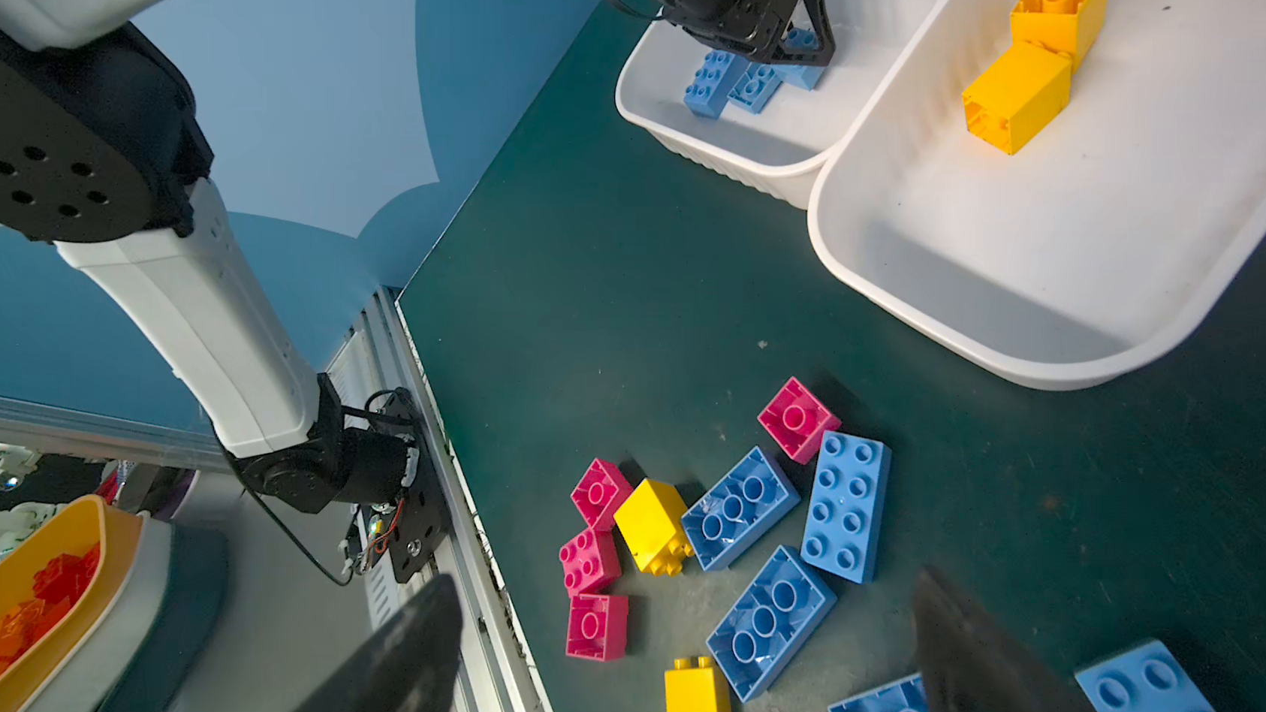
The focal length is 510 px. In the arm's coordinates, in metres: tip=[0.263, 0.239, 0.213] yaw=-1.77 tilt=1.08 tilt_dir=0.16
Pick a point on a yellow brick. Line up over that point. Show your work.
Yellow brick: pixel (697, 693)
Spot straight below the gripper: (896, 602)
Error right in the image ≈ -0.105 m
Error up in the image ≈ -0.040 m
Image right, in the arm's axes = (cos(yaw), sin(yaw)) = (cos(-1.77), sin(-1.77)) = (-0.198, -0.980)
Image up, in the arm's axes = (-sin(yaw), cos(yaw)) = (0.980, -0.198)
Move = error right · image right + error up · image up = -0.105 · (-0.198, -0.980) + (-0.040) · (0.980, -0.198) = (-0.018, 0.111) m
New position = tip + move = (0.263, 0.239) + (-0.018, 0.111) = (0.245, 0.350) m
Length of the move = √((-0.018)² + 0.111²) = 0.112 m
Lined up before the move (within 0.02 m)? 0.112 ≥ 0.02, so no
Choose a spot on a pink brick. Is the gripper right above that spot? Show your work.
Pink brick: pixel (598, 612)
Spot straight below the gripper: (896, 602)
Error right in the image ≈ -0.174 m
Error up in the image ≈ -0.004 m
Image right, in the arm's axes = (cos(yaw), sin(yaw)) = (cos(-1.77), sin(-1.77)) = (-0.198, -0.980)
Image up, in the arm's axes = (-sin(yaw), cos(yaw)) = (0.980, -0.198)
Move = error right · image right + error up · image up = -0.174 · (-0.198, -0.980) + (-0.004) · (0.980, -0.198) = (0.031, 0.171) m
New position = tip + move = (0.263, 0.239) + (0.031, 0.171) = (0.294, 0.410) m
Length of the move = √(0.031² + 0.171²) = 0.174 m
Lined up (within 0.02 m)? 0.174 ≥ 0.02, so no
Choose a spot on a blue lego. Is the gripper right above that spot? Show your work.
Blue lego: pixel (788, 599)
Spot straight below the gripper: (896, 602)
Error right in the image ≈ -0.049 m
Error up in the image ≈ 0.001 m
Image right, in the arm's axes = (cos(yaw), sin(yaw)) = (cos(-1.77), sin(-1.77)) = (-0.198, -0.980)
Image up, in the arm's axes = (-sin(yaw), cos(yaw)) = (0.980, -0.198)
Move = error right · image right + error up · image up = -0.049 · (-0.198, -0.980) + 0.001 · (0.980, -0.198) = (0.011, 0.048) m
New position = tip + move = (0.263, 0.239) + (0.011, 0.048) = (0.274, 0.287) m
Length of the move = √(0.011² + 0.048²) = 0.049 m
Lined up (within 0.02 m)? 0.049 ≥ 0.02, so no
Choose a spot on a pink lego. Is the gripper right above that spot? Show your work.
Pink lego: pixel (798, 417)
Spot straight below the gripper: (896, 602)
Error right in the image ≈ -0.033 m
Error up in the image ≈ 0.088 m
Image right, in the arm's axes = (cos(yaw), sin(yaw)) = (cos(-1.77), sin(-1.77)) = (-0.198, -0.980)
Image up, in the arm's axes = (-sin(yaw), cos(yaw)) = (0.980, -0.198)
Move = error right · image right + error up · image up = -0.033 · (-0.198, -0.980) + 0.088 · (0.980, -0.198) = (0.093, 0.015) m
New position = tip + move = (0.263, 0.239) + (0.093, 0.015) = (0.356, 0.254) m
Length of the move = √(0.093² + 0.015²) = 0.094 m
Lined up (within 0.02 m)? 0.094 ≥ 0.02, so no
